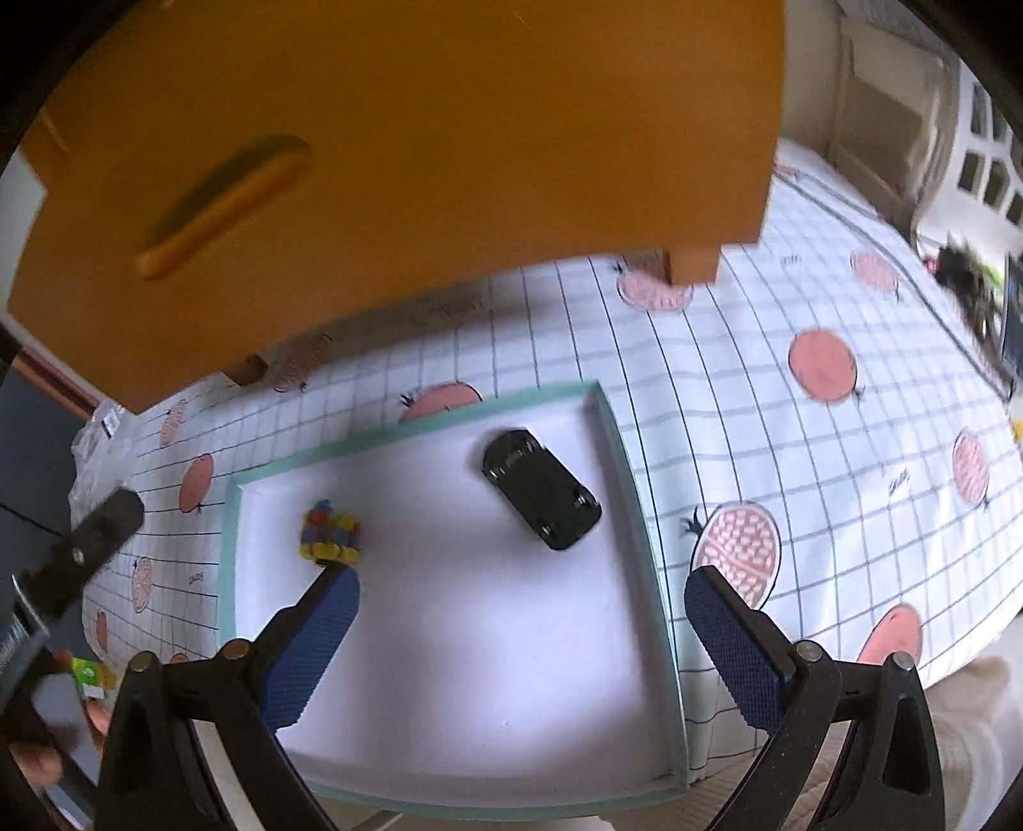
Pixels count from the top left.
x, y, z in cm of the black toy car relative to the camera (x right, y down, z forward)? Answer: (2.5, 3.9, 20.5)
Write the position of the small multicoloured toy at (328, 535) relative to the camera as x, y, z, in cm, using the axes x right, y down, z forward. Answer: (-11.9, 6.5, 23.1)
